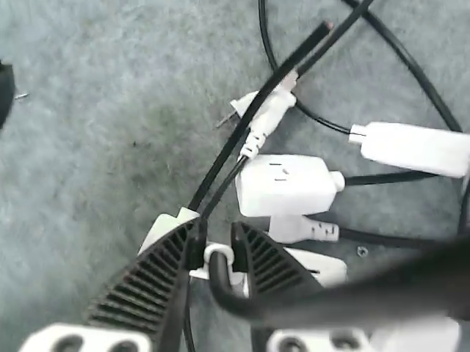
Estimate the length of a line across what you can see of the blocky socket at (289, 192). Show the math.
Actual size: about 3.3 cm
Edge pixels: (288, 155), (291, 214)
Size in the image = sqrt((291 - 288)^2 + (214 - 155)^2) = 59 px
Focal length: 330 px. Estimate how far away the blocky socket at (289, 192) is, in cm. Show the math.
Depth = focal length * actual size / size in the image = 330 * 3.3 / 59 = 18.5 cm
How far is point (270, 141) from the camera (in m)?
0.21
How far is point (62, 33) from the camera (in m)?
0.25
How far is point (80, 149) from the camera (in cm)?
21.9
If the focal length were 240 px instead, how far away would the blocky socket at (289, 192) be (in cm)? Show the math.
Depth = focal length * actual size / size in the image = 240 * 3.3 / 59 = 13.4 cm
